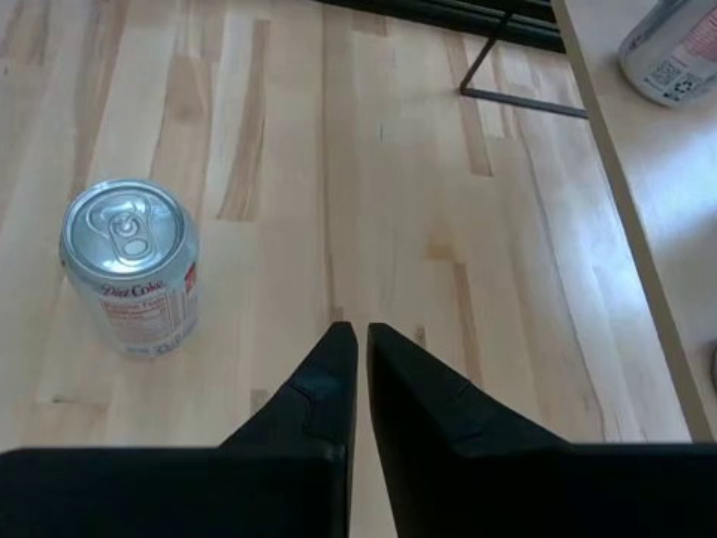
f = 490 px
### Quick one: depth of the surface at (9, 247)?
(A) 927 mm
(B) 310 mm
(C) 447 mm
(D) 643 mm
B

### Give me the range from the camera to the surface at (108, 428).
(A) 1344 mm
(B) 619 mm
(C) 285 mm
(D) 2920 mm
C

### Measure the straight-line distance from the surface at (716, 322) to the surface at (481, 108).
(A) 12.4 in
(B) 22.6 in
A

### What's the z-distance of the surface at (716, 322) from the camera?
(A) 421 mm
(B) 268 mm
B

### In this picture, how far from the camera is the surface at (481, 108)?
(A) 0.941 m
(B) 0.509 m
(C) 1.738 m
B

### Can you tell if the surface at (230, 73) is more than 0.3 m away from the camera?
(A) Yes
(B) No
A

